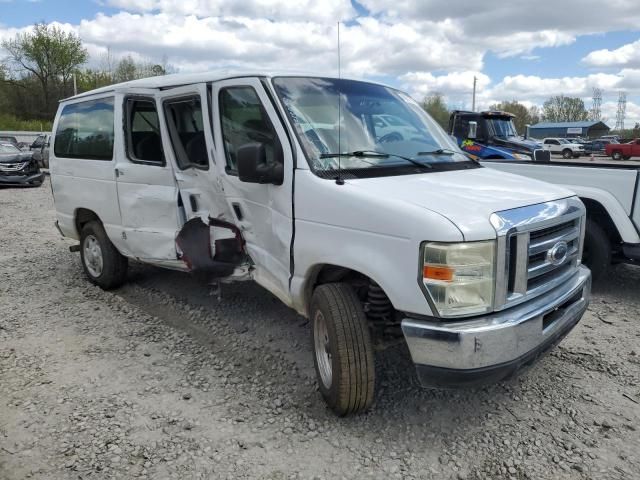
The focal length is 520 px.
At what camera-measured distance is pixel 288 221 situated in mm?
3545

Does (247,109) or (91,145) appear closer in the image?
(247,109)

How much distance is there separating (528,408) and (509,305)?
3.37 ft

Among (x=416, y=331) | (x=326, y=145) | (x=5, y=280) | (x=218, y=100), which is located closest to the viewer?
(x=416, y=331)

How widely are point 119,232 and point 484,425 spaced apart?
4.02 meters

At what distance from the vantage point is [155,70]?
4006 centimetres

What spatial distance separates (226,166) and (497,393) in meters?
2.65

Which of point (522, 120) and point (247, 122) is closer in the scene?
point (247, 122)

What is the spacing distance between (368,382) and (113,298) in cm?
365

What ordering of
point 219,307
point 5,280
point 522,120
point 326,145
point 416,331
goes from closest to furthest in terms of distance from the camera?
point 416,331 → point 326,145 → point 219,307 → point 5,280 → point 522,120

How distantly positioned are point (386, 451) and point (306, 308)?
1.08m

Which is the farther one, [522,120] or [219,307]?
[522,120]

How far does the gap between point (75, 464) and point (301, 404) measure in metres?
1.39

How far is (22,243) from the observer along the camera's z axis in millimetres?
8555

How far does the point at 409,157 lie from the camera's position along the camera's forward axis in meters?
3.70

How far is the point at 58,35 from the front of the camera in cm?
5209

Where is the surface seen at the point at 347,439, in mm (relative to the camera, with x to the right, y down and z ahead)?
(166, 1205, 3146)

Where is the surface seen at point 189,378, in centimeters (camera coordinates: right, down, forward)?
(-97, 103, 388)

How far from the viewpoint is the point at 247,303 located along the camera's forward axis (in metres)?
5.36

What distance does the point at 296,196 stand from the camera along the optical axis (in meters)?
3.41

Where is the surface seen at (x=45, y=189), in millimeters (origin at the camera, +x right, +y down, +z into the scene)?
(-8540, -1571, 16203)

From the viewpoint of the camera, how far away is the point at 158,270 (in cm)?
672

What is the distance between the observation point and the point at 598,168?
5543 millimetres
